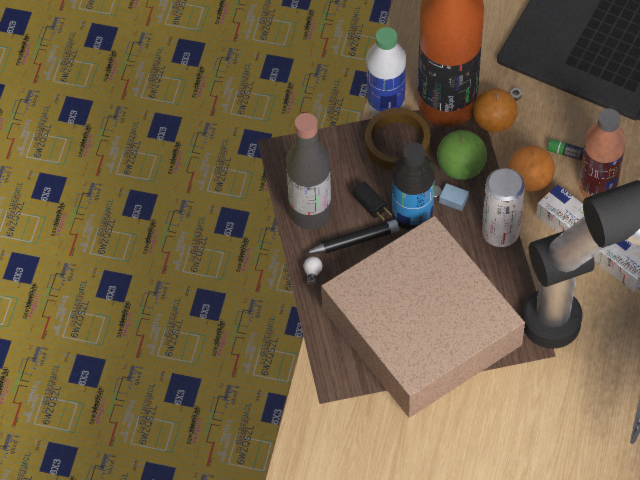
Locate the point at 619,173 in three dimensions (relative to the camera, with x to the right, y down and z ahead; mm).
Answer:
(422, -94, 3039)

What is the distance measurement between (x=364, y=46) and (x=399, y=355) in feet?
4.69

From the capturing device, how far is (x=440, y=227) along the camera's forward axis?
2982mm

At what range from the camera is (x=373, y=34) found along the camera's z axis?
4226 mm

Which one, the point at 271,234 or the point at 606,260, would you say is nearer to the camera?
the point at 606,260

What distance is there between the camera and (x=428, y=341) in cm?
289.3

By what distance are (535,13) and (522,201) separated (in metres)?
0.39

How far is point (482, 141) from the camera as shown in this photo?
3074 mm

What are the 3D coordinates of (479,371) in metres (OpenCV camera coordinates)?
(0.217, 0.179, 2.940)

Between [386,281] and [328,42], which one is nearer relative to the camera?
[386,281]

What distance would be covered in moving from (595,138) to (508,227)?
171 millimetres

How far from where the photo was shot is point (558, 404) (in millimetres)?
2918

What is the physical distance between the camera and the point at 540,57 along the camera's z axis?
125.58 inches

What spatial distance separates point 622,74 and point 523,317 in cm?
44.2

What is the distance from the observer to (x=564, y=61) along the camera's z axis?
3.19m

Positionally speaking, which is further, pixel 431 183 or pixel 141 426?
pixel 141 426

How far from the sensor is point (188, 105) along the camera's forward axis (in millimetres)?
4151
